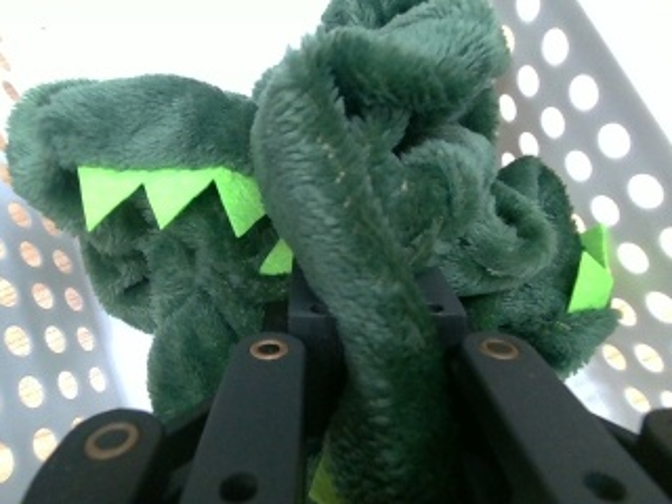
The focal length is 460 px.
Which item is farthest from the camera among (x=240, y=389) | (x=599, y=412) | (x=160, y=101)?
(x=599, y=412)

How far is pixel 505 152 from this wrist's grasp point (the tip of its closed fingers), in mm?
79

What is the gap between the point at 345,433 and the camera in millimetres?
79

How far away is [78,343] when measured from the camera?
142mm

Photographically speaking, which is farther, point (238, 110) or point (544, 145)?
point (544, 145)

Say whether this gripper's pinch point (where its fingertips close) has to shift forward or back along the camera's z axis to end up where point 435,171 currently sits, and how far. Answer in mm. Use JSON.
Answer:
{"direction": "back", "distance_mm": 26}

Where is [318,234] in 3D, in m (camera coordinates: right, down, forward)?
(-0.003, -0.003, 0.076)

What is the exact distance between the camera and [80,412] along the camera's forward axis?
13.0cm

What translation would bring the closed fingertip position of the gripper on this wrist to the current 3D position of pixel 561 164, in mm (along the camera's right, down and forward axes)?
(61, -32, 19)

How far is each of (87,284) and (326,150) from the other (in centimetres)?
12.8

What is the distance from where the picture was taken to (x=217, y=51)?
0.18 m

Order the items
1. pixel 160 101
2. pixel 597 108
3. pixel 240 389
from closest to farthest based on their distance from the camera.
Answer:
pixel 240 389 → pixel 160 101 → pixel 597 108

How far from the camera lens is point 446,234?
0.306 feet

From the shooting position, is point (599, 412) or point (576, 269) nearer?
point (576, 269)

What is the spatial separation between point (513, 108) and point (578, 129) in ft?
0.08

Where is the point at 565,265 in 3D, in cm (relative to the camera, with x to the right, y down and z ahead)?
(6.3, 0.4, 12.9)

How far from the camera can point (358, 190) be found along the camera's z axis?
76 millimetres

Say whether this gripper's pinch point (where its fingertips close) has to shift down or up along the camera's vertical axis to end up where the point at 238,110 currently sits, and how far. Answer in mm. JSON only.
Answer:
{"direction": "up", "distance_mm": 36}

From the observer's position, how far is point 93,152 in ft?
0.28

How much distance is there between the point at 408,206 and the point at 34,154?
7.5 centimetres

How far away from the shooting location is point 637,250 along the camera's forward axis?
0.394ft

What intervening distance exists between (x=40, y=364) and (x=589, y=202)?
158mm

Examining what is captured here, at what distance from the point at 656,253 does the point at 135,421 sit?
0.12 metres

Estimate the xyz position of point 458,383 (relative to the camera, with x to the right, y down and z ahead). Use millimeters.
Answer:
(20, 22, 76)

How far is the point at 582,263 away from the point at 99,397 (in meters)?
0.15

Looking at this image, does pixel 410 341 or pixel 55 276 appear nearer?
pixel 410 341

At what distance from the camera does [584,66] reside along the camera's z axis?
11.2cm
